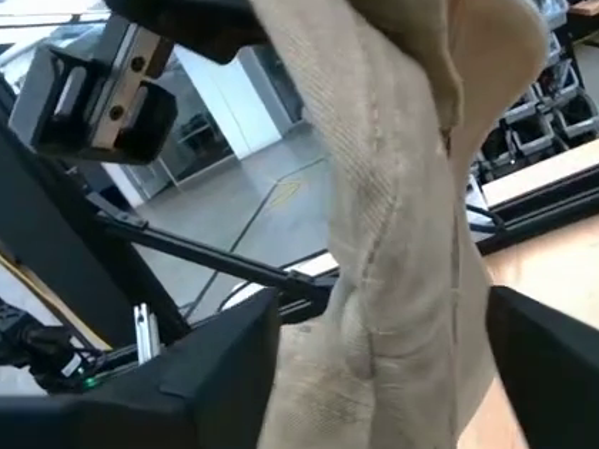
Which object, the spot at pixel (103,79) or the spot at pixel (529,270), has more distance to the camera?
The spot at pixel (529,270).
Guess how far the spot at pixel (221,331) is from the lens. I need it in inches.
3.2 inches.
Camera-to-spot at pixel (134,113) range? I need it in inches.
7.5 inches.
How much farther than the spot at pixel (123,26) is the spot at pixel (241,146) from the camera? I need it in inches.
198.7 inches.
